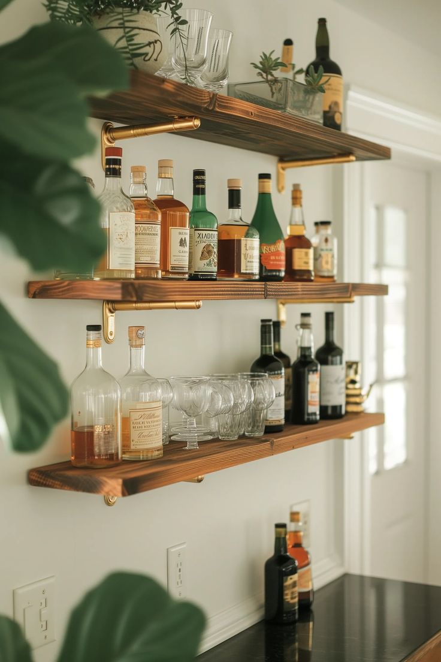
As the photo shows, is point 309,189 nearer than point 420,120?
Yes

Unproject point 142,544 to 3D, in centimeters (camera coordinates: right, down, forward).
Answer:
(-16, 44, 158)

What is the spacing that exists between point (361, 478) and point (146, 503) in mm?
970

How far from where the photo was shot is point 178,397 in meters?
1.49

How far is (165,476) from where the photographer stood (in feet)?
4.27

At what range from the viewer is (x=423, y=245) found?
3.05m

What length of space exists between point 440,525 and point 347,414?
123 cm

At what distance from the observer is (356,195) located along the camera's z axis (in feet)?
7.61

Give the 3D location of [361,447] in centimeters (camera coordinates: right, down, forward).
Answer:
(43, 36, 236)

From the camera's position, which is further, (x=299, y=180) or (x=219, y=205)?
(x=299, y=180)

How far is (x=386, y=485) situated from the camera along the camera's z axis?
280 cm

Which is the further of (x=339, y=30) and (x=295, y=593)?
(x=339, y=30)

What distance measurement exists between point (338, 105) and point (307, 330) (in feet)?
1.81

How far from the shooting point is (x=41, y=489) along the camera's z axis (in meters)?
1.35

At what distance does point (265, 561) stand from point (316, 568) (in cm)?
26

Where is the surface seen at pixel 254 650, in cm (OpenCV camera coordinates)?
(8, 70, 168)

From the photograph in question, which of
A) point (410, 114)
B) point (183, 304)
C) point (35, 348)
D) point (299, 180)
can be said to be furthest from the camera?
point (410, 114)

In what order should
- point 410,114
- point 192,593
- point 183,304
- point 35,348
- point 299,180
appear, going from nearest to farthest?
1. point 35,348
2. point 183,304
3. point 192,593
4. point 299,180
5. point 410,114

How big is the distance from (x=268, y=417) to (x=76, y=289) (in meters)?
0.62

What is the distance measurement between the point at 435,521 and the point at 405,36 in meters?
1.80

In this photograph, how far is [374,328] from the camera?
2.79 meters

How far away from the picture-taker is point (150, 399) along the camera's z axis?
139cm

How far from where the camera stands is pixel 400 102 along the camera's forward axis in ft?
8.30
